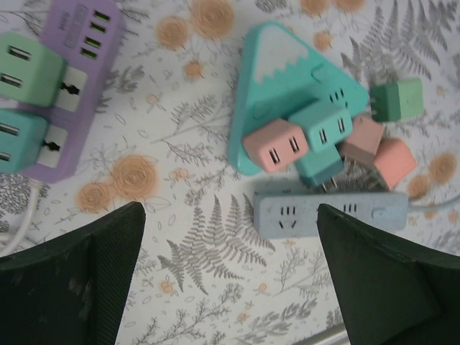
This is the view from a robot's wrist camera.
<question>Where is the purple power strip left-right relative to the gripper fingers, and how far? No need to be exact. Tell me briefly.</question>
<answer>0.12m left.</answer>
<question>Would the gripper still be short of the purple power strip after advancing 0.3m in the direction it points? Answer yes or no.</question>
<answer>No</answer>
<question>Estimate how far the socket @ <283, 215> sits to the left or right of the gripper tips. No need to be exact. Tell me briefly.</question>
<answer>Looks like 0.05m right.</answer>
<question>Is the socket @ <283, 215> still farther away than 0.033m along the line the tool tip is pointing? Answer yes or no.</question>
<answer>Yes</answer>
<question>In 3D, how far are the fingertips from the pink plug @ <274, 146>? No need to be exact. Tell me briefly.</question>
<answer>0.08m in a straight line.</answer>
